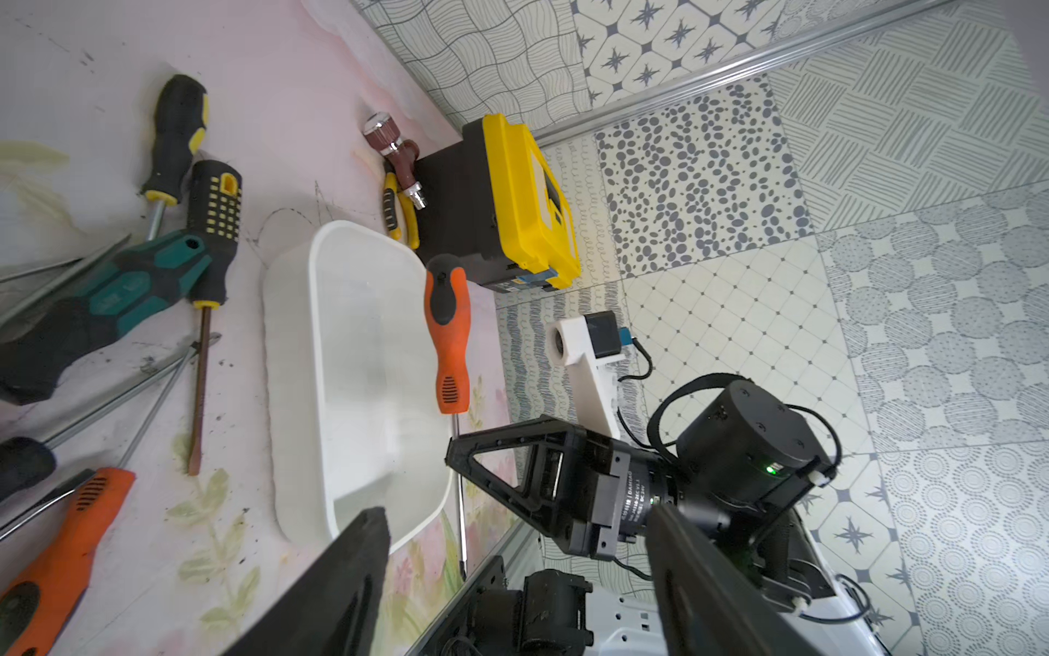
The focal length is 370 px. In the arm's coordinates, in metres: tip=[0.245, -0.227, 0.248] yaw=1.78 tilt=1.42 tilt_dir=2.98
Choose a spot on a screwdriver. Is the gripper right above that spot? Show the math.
Screwdriver: at (213, 220)
Spot straight below the gripper: (38, 578)
Offset right in the picture ≈ -0.041 m (measured parallel to the ground, though from here the point appears right of the landing spot)
Offset up in the picture ≈ 0.178 m
Picture right, in the arm's axes = (cos(yaw), sin(yaw)) = (cos(1.78), sin(1.78)) = (-0.208, 0.978)
Picture up, in the arm's axes = (-sin(yaw), cos(yaw)) = (-0.978, -0.208)
Move = offset right * picture right + offset up * picture up = -0.041 * (-0.208, 0.978) + 0.178 * (-0.978, -0.208) = (-0.166, -0.077) m
Target = tip + move = (0.245, -0.227) + (-0.166, -0.077) = (0.079, -0.304) m
Length of the move = sqrt((-0.166)^2 + (-0.077)^2) = 0.183 m
Lined up (within 0.02 m)? 0.183 >= 0.02, so no
